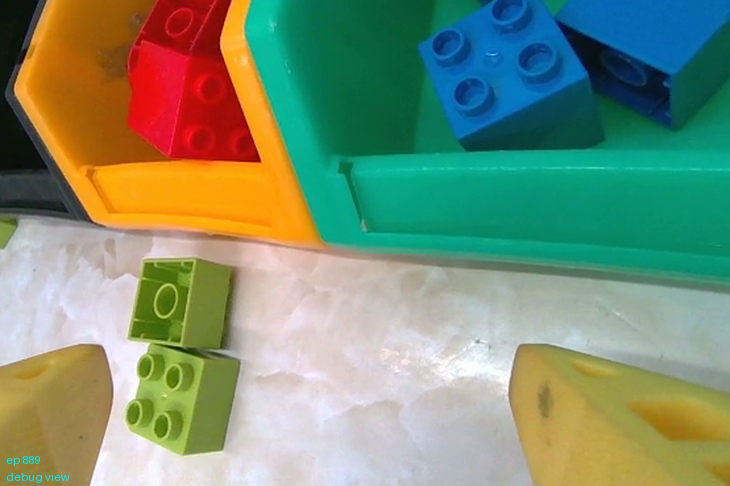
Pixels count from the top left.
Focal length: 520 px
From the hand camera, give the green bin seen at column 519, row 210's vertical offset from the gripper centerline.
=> 1.7cm up
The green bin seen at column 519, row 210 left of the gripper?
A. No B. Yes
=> A.
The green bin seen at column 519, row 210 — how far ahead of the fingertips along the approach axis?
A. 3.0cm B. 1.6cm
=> A.
